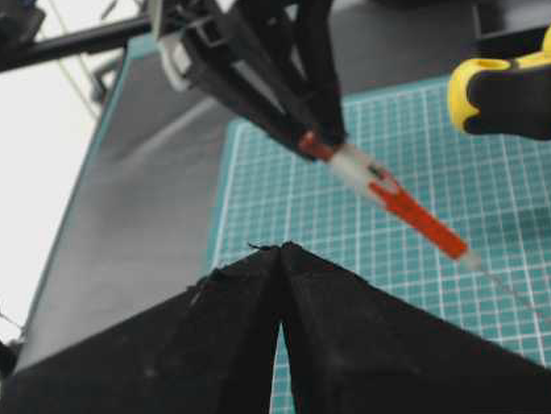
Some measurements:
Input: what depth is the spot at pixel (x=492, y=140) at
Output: 542 mm
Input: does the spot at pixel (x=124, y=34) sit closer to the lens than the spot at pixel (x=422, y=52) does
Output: No
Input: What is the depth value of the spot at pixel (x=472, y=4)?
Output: 656 mm
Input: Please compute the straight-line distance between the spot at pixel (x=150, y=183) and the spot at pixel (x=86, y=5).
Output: 344 mm
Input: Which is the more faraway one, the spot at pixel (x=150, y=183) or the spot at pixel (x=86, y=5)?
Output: The spot at pixel (x=86, y=5)
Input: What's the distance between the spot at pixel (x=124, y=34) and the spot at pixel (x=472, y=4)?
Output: 310 mm
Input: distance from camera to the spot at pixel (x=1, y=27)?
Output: 803 mm
